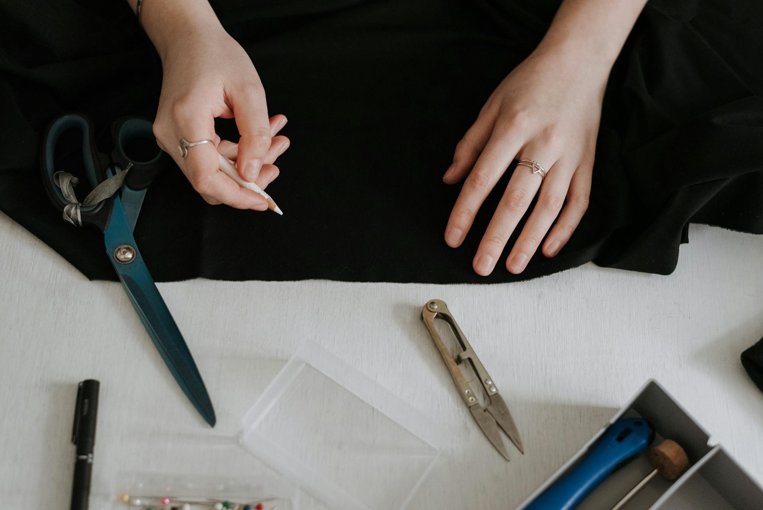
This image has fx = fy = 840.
Give me a length estimate for the pen clip. Measure in m. Number only. Answer: 0.043
Give me a length estimate for the scissors blade seen at x=155, y=314. Measure in m. Number only. Answer: 0.181
Give me a length estimate for the blue-handled tailor shears seen at x=123, y=226. Measure in m. Number only. Answer: 0.257
What gripper opening do I need for the scissors blade seen at x=155, y=314 in m? Number only. Answer: 0.020
Teleop here, how wide is the pen clip so I can set the jaws in m? Number only. Answer: 0.005
How far is the white tailor's chalk pencil seen at x=246, y=184 from me, looking through this camera in m? Number only. Answer: 0.619
Any idea how far the blue-handled tailor shears seen at x=123, y=226 is from the pen clip seen at x=78, y=413 in m? Number only. Answer: 0.143
